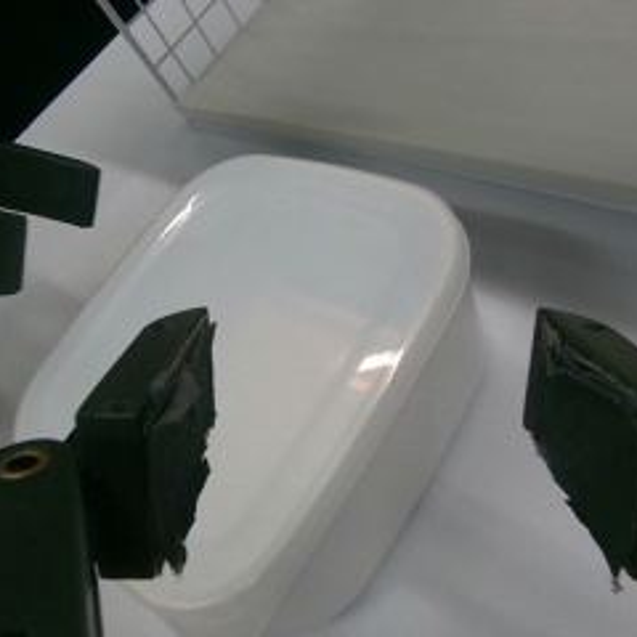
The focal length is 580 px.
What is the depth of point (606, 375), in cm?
7.8
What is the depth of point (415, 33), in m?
0.282
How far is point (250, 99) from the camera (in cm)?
31.2
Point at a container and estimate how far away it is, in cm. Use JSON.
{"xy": [317, 250], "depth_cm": 16.2}
